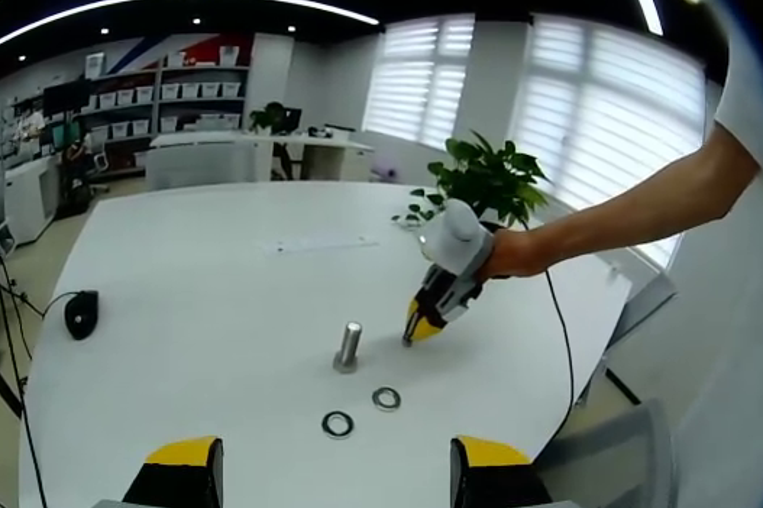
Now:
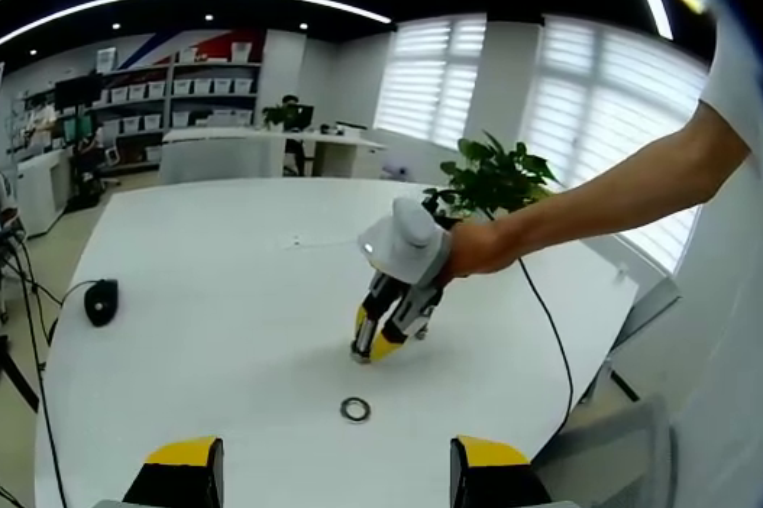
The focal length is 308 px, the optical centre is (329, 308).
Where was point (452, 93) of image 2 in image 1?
[440, 93]
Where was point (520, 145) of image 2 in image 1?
[509, 144]
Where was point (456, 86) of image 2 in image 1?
[445, 86]
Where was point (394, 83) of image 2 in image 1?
[382, 84]
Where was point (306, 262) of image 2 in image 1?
[289, 269]
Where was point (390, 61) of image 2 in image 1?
[378, 63]
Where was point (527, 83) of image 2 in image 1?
[516, 82]
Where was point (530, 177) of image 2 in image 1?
[519, 176]
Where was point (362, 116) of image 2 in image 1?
[350, 118]
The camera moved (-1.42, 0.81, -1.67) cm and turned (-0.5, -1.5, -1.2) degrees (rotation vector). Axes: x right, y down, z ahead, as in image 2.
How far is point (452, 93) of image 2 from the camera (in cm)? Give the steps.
Match in image 1: (440, 93)
Lens distortion: too large to triangulate
Estimated depth ≈ 252.5 cm
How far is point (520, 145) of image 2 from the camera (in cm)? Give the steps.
Match in image 1: (509, 144)
Lens distortion: too large to triangulate
Estimated depth ≈ 76.4 cm
